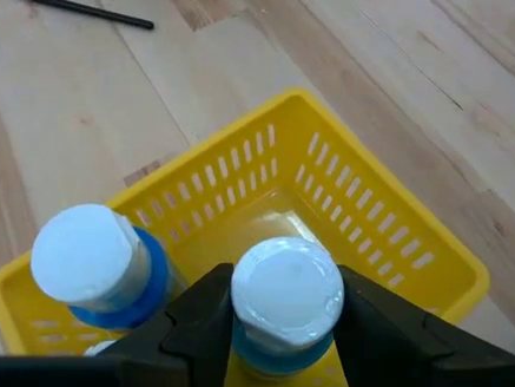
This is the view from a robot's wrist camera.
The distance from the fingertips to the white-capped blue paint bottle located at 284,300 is 2.3cm.
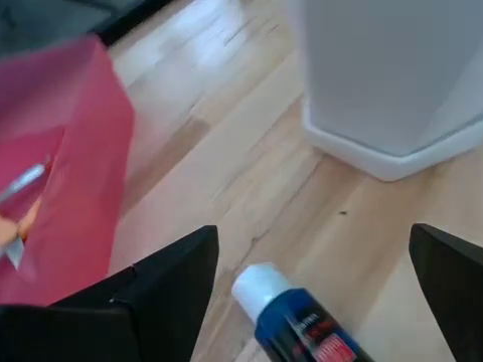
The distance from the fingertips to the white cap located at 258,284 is 6.3cm.
